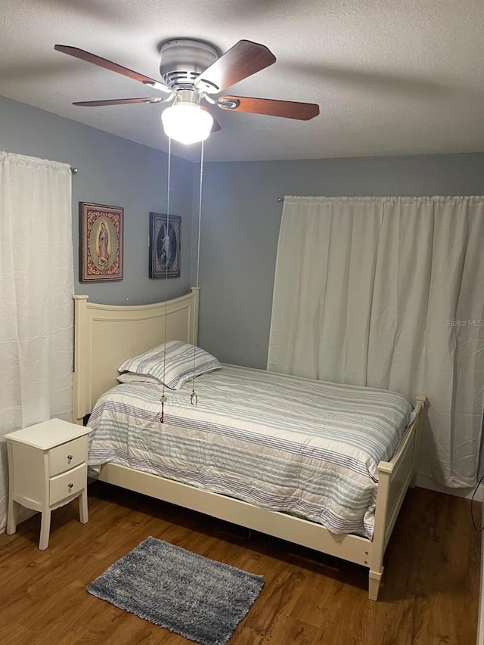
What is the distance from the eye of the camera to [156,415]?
303cm

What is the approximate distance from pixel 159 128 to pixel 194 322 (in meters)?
1.80

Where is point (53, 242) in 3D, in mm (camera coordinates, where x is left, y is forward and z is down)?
(1142, 2963, -485)

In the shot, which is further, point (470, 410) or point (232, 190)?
point (232, 190)

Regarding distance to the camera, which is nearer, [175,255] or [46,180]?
[46,180]

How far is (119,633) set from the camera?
2.18 m

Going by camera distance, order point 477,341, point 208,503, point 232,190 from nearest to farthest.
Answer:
point 208,503
point 477,341
point 232,190

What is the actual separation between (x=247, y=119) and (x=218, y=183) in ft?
4.85

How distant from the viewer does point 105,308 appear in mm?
3396

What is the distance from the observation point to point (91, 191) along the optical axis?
10.7 ft

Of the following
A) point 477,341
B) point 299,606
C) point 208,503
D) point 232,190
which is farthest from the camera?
point 232,190

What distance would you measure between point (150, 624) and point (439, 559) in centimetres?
167

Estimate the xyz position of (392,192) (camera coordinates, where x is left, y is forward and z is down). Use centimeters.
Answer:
(-111, 361, -96)

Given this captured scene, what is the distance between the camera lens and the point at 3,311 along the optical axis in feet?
8.91

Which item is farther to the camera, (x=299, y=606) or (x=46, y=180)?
(x=46, y=180)

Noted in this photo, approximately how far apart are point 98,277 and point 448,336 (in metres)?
2.49

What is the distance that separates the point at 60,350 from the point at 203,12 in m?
2.18

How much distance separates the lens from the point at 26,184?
2.75 meters

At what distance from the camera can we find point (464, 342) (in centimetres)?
346

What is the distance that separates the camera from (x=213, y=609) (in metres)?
2.33

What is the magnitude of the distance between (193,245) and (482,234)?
2351mm

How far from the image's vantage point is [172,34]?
1.74 metres

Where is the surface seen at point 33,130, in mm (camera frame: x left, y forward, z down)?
(1194, 2807, -1101)
